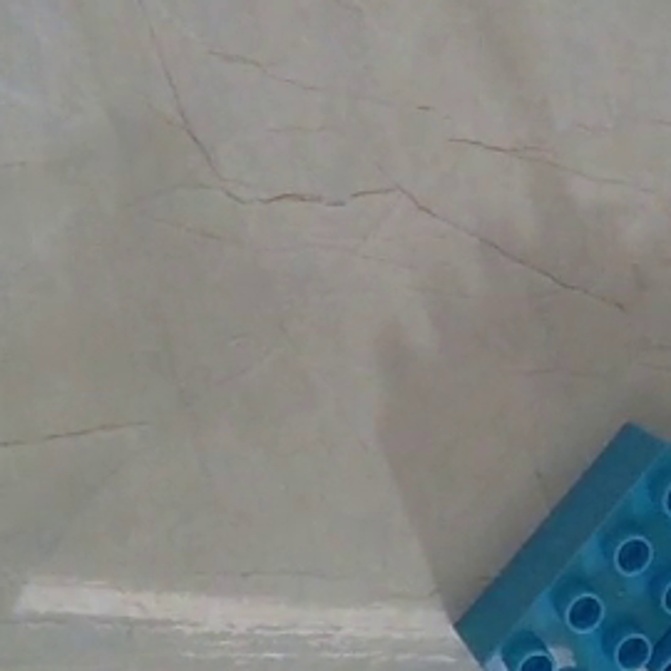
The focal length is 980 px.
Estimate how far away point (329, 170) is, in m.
0.20
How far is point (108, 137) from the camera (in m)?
0.19
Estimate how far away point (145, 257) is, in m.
0.20
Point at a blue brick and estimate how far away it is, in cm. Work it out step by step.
Location: (627, 552)
Edge pixels: (540, 524), (667, 632)
Apparent size = sqrt((667 - 540)^2 + (632 - 524)^2) = 167 px
Actual size ≈ 3.6 cm
Depth = focal length * actual size / apparent size = 980 * 3.6 / 167 = 21.1 cm
